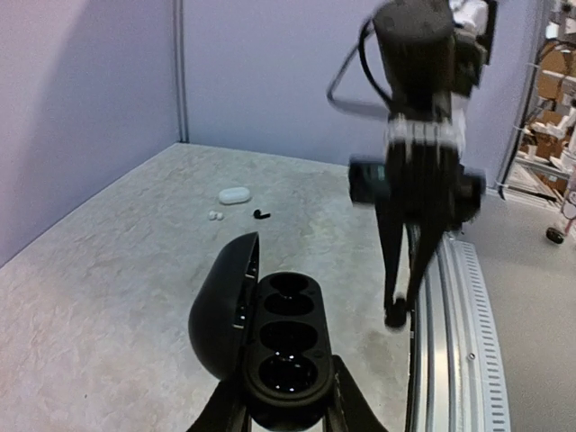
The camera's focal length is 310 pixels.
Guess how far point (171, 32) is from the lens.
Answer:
795 mm
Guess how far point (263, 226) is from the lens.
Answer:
568 mm
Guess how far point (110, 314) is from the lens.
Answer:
368 mm
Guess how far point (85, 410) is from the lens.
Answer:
244 mm
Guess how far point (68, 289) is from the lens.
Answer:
394 mm
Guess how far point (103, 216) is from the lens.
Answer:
568 mm
